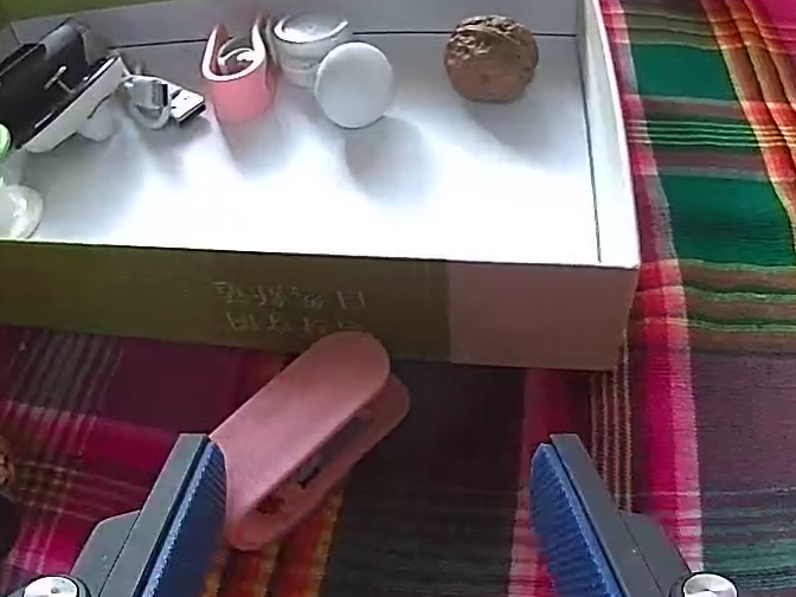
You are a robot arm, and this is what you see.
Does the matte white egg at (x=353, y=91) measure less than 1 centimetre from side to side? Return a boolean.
false
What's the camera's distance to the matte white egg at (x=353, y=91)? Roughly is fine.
Depth: 21 centimetres.
